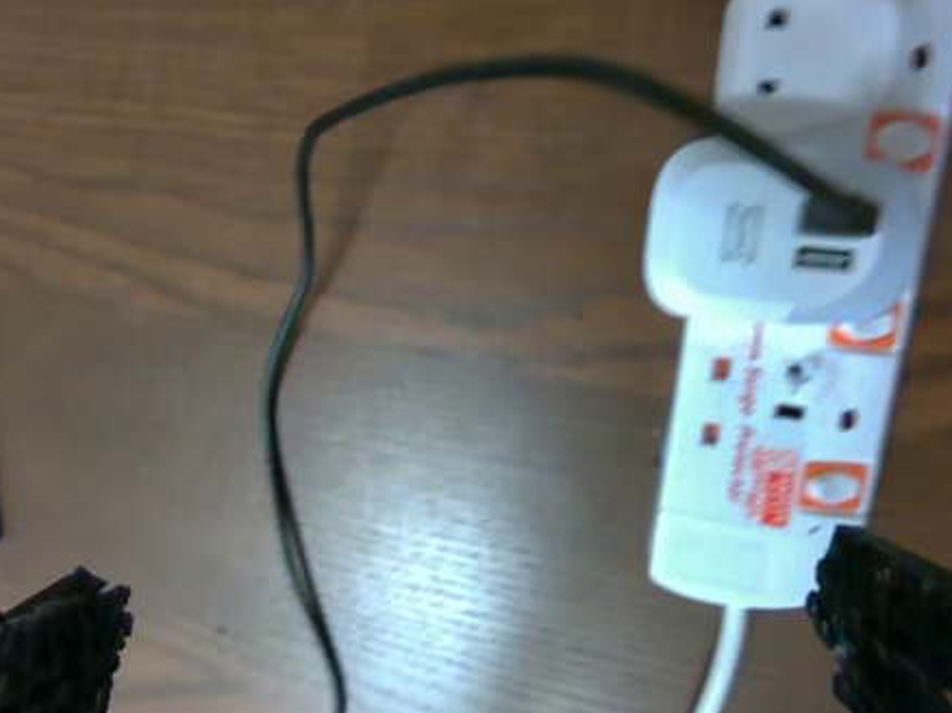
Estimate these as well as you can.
Along the approach direction, how far is the white adapter @ [846, 31] past the fingertips?
14.8 cm

how much do we translate the arm in the plane normal to the approach direction to target the white adapter @ [846, 31]
right: 11.6 cm, up: 7.1 cm

